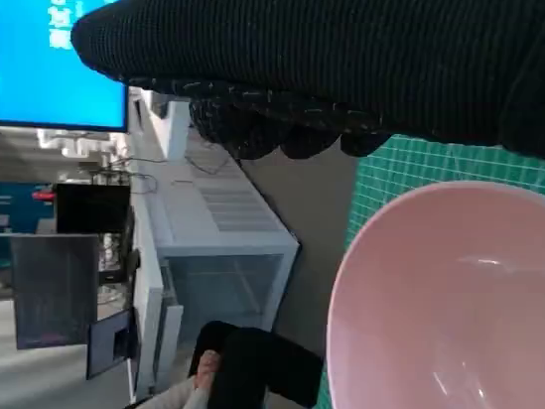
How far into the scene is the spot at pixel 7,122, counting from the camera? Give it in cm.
111.6
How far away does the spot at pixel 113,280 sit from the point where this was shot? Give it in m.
2.040
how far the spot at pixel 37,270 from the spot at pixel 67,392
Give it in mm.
1603
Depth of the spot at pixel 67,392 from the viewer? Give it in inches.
113.2
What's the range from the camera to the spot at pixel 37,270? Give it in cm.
177.2
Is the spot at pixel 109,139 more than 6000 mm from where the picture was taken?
no
